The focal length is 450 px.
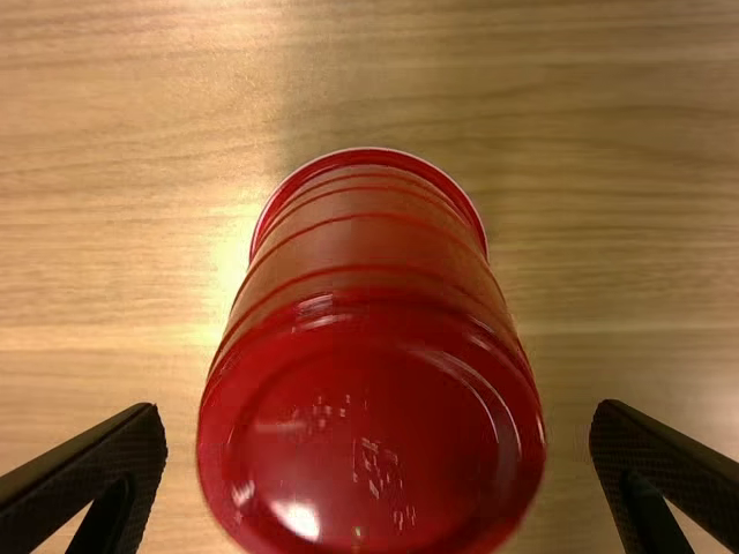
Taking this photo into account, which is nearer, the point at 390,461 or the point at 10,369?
the point at 390,461

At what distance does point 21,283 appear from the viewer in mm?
182

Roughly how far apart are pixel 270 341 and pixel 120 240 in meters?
0.138

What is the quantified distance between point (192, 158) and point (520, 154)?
4.81 inches

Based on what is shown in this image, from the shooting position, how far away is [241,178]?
17.0cm

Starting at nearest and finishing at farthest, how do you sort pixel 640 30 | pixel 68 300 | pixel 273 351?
pixel 273 351 < pixel 640 30 < pixel 68 300

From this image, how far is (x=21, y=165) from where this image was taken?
0.166 m

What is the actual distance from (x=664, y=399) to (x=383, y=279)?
19.8 cm

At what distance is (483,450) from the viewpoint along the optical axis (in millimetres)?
79

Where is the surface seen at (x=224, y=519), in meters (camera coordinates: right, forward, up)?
(-0.028, 0.083, -0.045)

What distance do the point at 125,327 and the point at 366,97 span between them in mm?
137

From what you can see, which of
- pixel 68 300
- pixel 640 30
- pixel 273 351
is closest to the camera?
pixel 273 351

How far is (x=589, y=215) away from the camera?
177 mm

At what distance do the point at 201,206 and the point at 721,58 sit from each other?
0.197 m

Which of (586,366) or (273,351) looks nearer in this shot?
(273,351)

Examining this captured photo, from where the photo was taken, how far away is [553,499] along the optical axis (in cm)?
22.7

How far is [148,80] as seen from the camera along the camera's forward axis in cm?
15.7

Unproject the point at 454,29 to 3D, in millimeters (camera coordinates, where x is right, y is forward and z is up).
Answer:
(28, 154, 84)

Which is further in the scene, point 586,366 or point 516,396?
point 586,366

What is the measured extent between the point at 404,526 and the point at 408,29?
149 millimetres

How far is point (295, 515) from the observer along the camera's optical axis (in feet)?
0.271

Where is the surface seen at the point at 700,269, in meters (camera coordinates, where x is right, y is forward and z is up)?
(0.136, 0.186, 0.002)

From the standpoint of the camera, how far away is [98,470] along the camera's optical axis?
65mm
